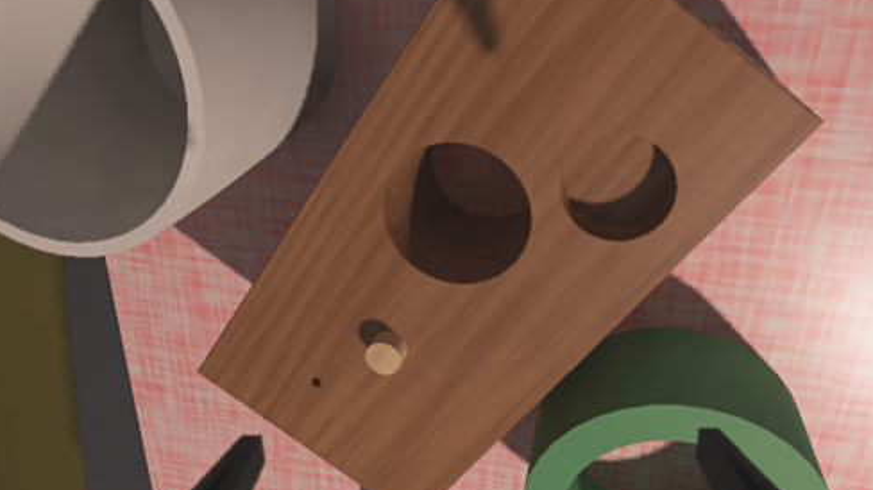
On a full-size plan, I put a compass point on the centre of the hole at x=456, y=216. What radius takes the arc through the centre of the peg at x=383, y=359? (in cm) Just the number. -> 5.1
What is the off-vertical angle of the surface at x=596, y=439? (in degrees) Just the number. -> 90
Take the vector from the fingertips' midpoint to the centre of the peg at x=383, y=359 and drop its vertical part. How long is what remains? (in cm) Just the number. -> 6.1
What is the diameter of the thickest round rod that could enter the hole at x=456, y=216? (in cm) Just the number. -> 4.3
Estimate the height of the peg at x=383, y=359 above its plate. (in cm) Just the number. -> 0.7
